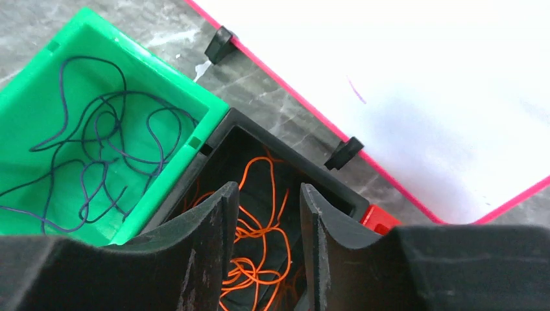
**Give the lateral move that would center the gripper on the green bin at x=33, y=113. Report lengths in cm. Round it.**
left 16 cm

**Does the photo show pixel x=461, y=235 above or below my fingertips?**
below

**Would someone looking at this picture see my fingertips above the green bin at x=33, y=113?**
no

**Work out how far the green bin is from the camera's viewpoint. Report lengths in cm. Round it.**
19 cm

